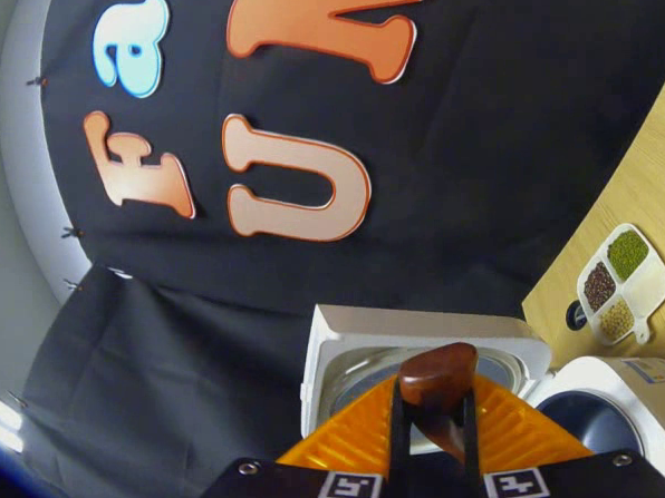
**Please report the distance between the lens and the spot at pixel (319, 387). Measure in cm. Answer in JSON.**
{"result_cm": 26.9}

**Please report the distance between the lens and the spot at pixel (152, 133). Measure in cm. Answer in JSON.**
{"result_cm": 69.6}

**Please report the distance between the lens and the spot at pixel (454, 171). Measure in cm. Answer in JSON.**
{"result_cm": 62.0}

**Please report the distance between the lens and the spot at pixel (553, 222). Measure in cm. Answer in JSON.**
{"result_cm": 65.7}

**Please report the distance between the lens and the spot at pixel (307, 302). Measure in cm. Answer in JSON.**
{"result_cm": 98.1}

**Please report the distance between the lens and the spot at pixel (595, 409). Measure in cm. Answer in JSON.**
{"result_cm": 24.7}

